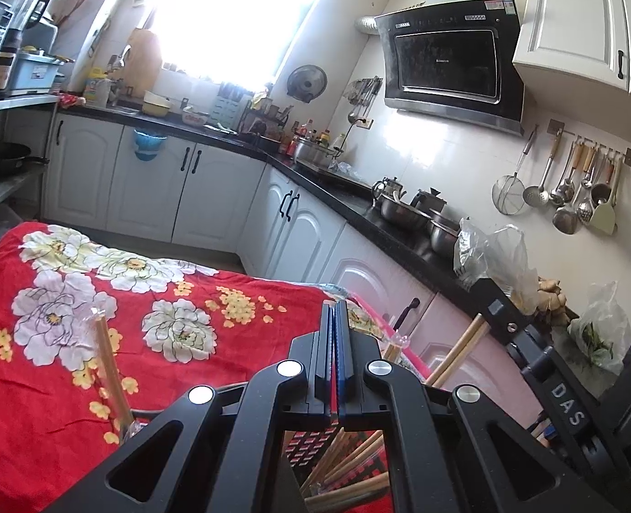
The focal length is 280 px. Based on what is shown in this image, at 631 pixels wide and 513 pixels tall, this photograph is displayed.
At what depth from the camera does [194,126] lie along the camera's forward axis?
4.610 ft

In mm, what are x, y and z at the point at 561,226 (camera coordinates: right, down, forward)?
(884, -102, 720)

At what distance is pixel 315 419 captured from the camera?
68 millimetres

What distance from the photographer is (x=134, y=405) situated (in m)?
0.22

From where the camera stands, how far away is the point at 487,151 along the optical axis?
3.283 feet

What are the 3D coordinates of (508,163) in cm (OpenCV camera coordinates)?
(78.9, -37.8, 91.1)

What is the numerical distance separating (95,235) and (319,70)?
1875mm

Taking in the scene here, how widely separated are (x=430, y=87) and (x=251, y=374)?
4.761ft

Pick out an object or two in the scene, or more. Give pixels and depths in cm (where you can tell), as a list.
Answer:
- red flowered cloth (55,321)
- red floral cloth (55,357)
- black perforated holder (315,449): 21.5 cm
- counter (373,220): 79.3 cm

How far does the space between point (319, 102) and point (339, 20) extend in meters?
0.76

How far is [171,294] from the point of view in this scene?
0.38m

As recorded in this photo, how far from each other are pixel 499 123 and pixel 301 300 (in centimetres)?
106.4

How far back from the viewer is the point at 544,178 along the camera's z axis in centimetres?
77.3

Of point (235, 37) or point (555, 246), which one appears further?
point (235, 37)

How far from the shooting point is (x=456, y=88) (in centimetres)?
100.7

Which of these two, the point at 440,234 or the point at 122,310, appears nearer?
the point at 122,310

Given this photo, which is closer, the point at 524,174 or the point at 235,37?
the point at 524,174

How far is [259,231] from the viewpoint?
1.45 metres
